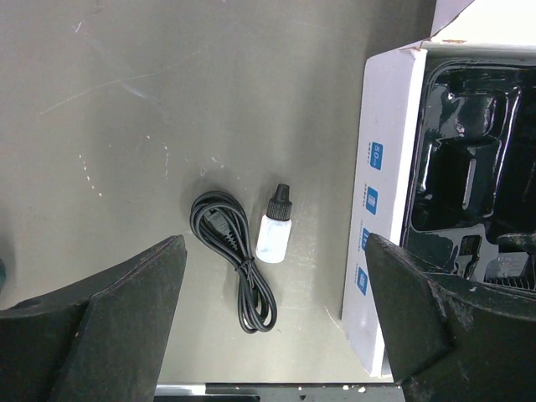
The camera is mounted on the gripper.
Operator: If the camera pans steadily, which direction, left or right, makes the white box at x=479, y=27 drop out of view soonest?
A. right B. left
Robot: B.
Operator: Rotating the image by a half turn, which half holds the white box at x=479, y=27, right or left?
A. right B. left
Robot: B.
